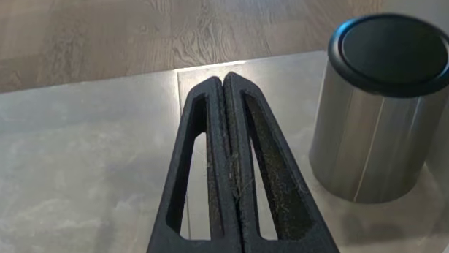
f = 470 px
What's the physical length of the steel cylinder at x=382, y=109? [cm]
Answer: 35.6 centimeters.
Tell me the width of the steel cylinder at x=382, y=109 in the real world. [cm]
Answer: 19.7 centimeters.
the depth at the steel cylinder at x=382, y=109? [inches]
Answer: 28.3 inches.
